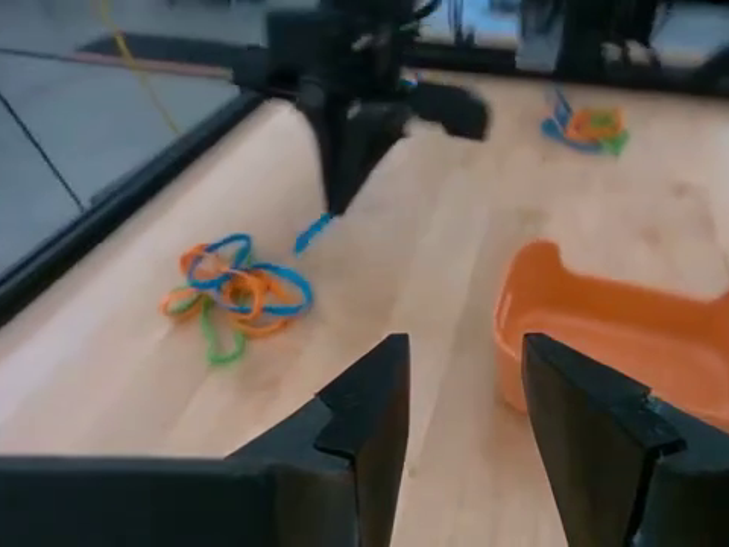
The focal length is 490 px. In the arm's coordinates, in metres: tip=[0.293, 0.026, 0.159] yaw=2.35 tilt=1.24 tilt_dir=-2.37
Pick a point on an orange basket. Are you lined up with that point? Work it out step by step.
Orange basket: at (693, 347)
Going straight down, the gripper lands: below the image
Offset right in the image ≈ 0.165 m
Offset up in the image ≈ 0.142 m
Image right, in the arm's axes = (cos(yaw), sin(yaw)) = (cos(2.35), sin(2.35)) = (-0.703, 0.711)
Image up, in the arm's axes = (-sin(yaw), cos(yaw)) = (-0.711, -0.703)
Move = offset right · image right + offset up · image up = 0.165 · (-0.703, 0.711) + 0.142 · (-0.711, -0.703) = (-0.217, 0.017) m
Goal = tip + move = (0.293, 0.026) + (-0.217, 0.017) = (0.076, 0.043) m
Length of the move = √((-0.217)² + 0.017²) = 0.218 m
Lined up (within 0.02 m)? 0.218 ≥ 0.02, so no
